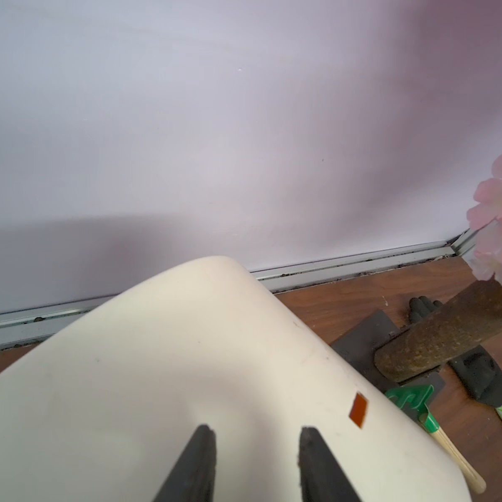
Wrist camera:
What's the distance between the gripper's fingertips and the wooden handle (m)? Digits only. 0.434
